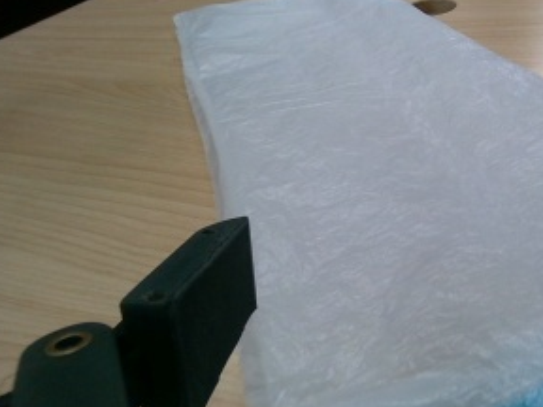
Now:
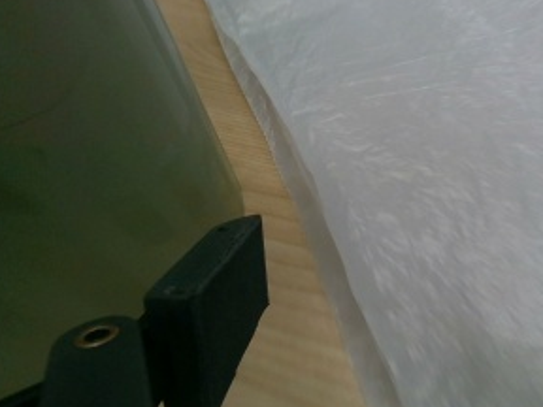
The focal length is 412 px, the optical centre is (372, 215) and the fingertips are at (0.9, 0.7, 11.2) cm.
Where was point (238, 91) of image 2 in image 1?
[191, 115]
